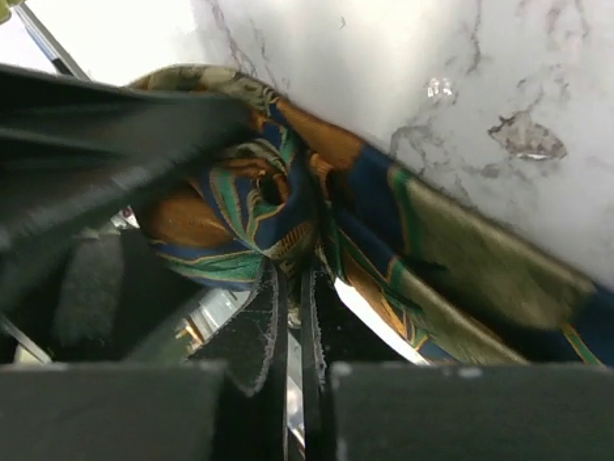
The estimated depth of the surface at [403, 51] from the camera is 8.8 cm.
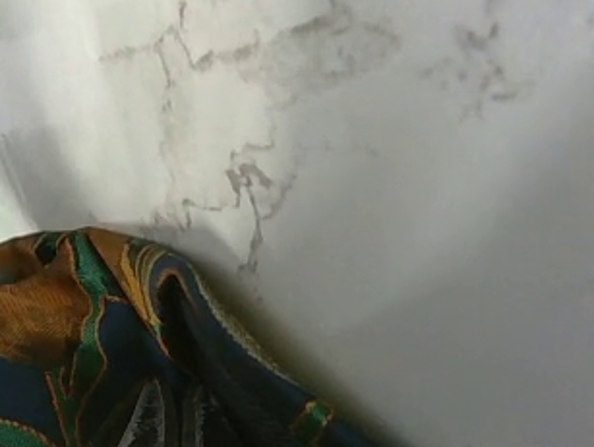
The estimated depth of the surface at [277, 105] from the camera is 7.9 cm.
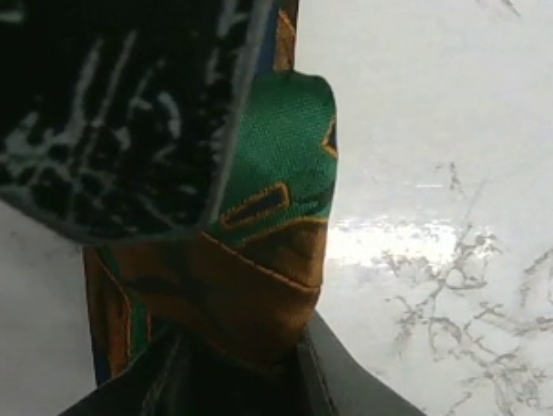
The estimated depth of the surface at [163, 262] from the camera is 10.6 cm.
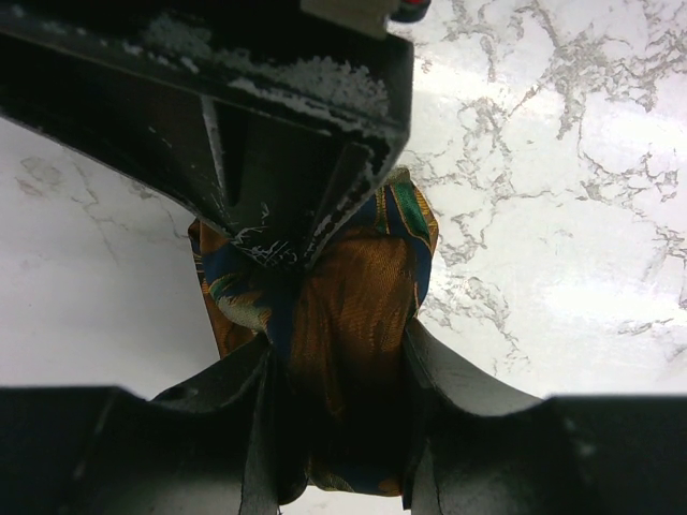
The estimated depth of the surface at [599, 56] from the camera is 14.3 cm.
